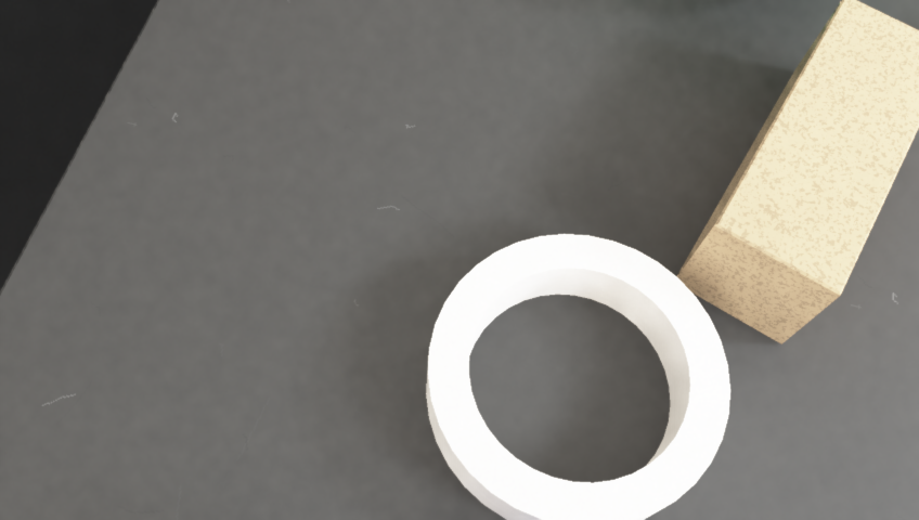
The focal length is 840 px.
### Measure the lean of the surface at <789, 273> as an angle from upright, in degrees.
1

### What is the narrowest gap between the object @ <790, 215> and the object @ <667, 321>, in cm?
1

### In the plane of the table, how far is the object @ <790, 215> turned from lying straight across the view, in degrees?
58

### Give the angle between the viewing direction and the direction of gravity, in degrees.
26

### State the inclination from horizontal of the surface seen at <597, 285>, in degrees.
90

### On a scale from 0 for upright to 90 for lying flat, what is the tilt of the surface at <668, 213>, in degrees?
90

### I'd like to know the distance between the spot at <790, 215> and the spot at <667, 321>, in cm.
6

